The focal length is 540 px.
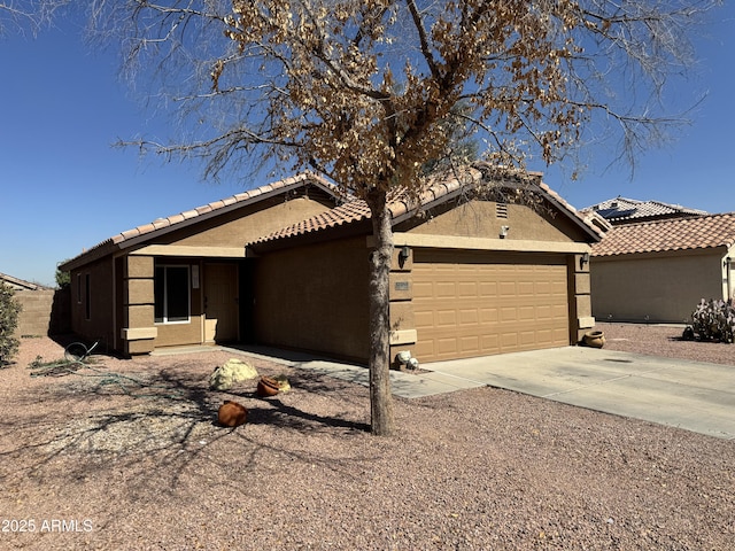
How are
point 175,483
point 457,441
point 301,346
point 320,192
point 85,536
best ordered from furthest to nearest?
point 320,192 > point 301,346 > point 457,441 > point 175,483 > point 85,536

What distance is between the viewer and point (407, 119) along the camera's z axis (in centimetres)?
578

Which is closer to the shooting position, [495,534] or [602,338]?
[495,534]

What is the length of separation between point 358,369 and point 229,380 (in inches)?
104

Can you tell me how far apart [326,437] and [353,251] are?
17.6 ft

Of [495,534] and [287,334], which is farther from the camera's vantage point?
[287,334]

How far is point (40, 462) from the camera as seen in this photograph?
16.3ft

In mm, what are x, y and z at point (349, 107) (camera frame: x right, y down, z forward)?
(-187, -1767, 5699)

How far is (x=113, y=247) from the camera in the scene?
12328 mm

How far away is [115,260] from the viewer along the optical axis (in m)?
13.2

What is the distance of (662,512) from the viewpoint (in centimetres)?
396

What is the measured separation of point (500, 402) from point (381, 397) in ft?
8.03

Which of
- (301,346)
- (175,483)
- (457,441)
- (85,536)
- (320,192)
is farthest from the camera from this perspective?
(320,192)

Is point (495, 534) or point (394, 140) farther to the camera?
point (394, 140)

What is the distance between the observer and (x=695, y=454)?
5.21 meters

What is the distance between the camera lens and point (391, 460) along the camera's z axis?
4984 mm

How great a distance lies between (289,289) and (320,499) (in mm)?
9124

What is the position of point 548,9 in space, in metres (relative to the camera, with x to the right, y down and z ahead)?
(1.81, -2.67, 5.44)

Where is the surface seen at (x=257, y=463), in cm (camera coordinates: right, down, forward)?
(-99, 170, 492)

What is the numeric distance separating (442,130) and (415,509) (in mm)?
4037

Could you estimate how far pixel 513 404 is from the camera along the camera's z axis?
729cm

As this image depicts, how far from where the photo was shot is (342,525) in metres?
3.75

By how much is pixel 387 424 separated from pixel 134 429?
9.10 feet
